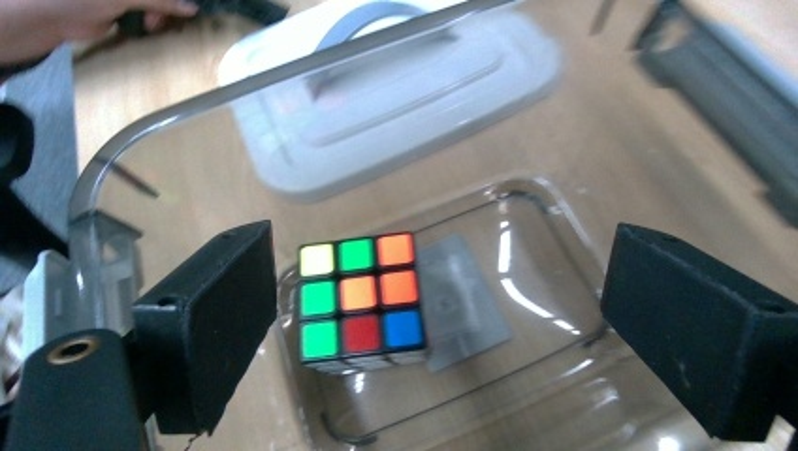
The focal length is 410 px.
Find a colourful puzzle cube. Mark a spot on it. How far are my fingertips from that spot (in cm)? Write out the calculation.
Where the fingertips would meet: at (430, 256), depth ≈ 11.2 cm
Colourful puzzle cube: at (358, 295), depth ≈ 18.6 cm
Ahead = object depth − fingertip depth = 18.6 − 11.2 = 7.4 cm
Right of the fingertips ≈ -2.7 cm
Down from the fingertips ≈ 2.3 cm
Distance = √(ahead² + right² + down²) = √(7.4² + (-2.7)² + 2.3²) = 8.2 cm
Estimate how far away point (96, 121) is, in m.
0.33
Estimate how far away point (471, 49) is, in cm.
32.9
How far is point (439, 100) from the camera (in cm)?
31.1
